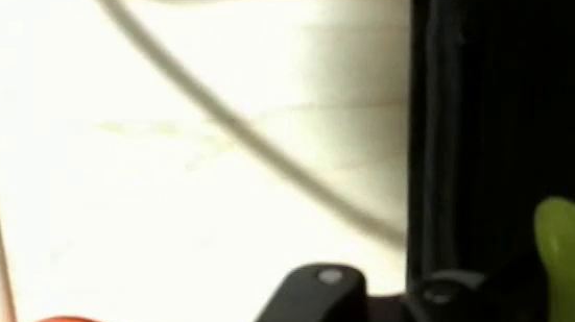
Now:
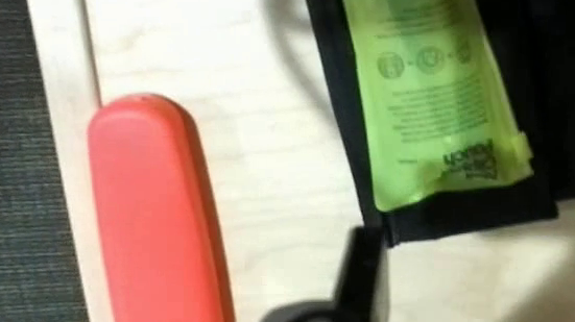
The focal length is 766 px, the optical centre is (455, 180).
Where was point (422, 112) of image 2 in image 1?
out of view
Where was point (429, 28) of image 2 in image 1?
hidden
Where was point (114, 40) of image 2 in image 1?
[33, 252]
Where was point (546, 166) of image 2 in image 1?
out of view
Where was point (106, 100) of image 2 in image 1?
out of view
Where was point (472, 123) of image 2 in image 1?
out of view
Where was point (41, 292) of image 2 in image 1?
hidden
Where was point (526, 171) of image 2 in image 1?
out of view
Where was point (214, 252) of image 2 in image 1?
out of view
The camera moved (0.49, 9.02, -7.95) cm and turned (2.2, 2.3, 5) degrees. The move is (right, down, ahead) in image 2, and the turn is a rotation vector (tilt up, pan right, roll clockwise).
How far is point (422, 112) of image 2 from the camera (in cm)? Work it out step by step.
Same point in image 1: out of view, so can't triangulate
Depth: about 26.9 cm
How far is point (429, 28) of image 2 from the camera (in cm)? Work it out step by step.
Same point in image 1: hidden, so can't triangulate
Depth: about 25.9 cm
